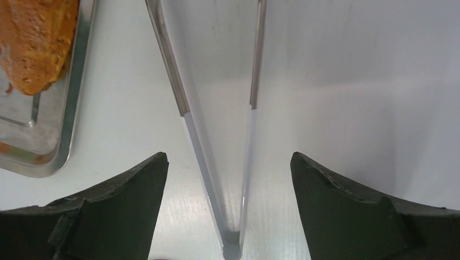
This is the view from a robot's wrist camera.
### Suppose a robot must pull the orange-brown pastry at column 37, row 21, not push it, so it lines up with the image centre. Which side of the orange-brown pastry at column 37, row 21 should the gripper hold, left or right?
right

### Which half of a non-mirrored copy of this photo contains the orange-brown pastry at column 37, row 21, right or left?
left

